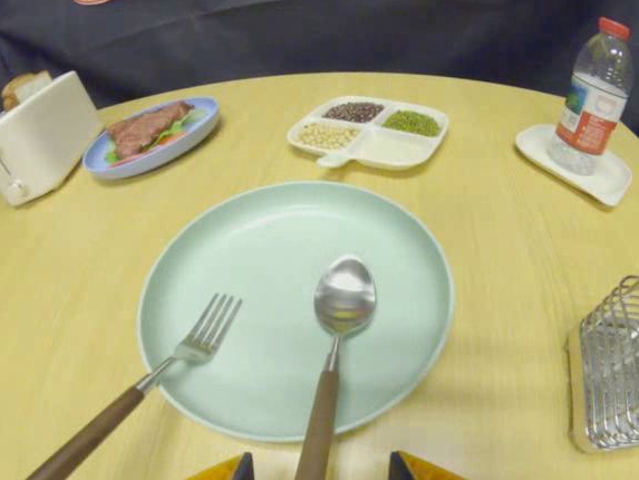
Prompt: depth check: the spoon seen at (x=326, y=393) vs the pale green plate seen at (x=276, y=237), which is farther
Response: the pale green plate

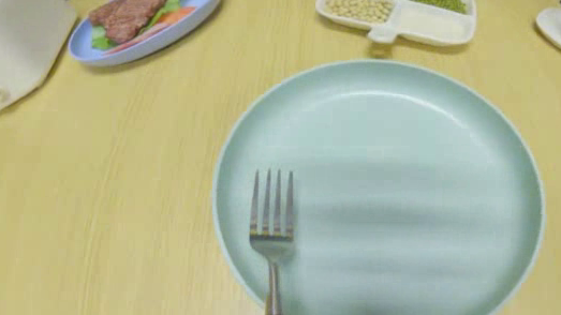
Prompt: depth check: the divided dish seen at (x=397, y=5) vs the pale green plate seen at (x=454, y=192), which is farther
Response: the divided dish

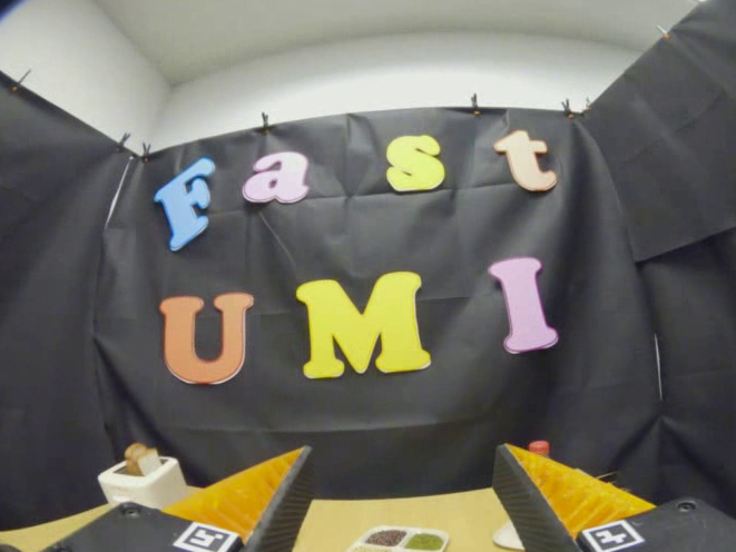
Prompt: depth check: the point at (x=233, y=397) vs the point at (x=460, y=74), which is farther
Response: the point at (x=460, y=74)

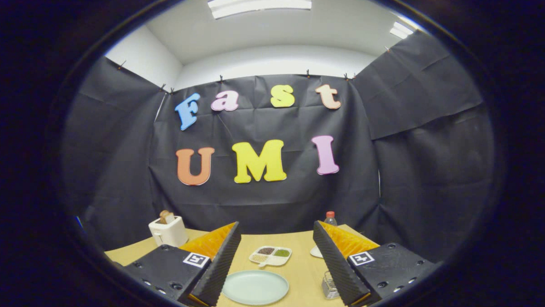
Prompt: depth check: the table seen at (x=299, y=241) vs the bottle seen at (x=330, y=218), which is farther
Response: the table

